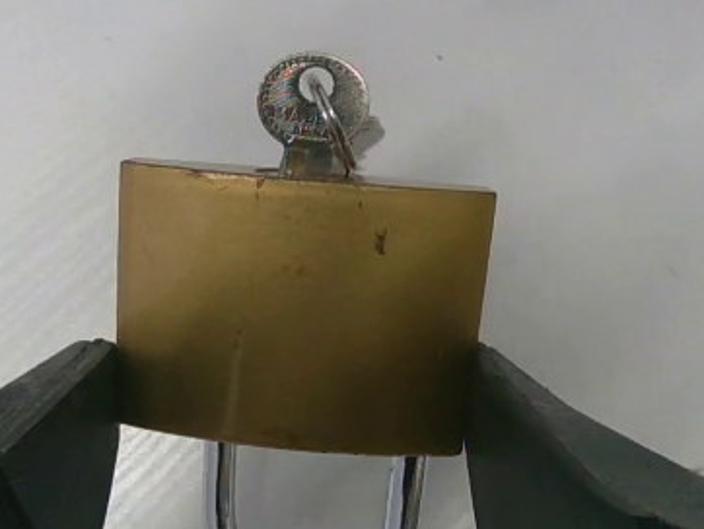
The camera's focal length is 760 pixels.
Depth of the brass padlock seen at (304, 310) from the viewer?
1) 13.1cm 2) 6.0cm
1)
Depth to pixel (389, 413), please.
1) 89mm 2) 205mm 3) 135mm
3)
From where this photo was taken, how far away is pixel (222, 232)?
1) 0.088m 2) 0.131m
2)
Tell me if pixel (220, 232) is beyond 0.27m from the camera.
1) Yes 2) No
2)
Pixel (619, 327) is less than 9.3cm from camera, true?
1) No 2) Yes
1)
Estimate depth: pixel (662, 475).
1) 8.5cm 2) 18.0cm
1)
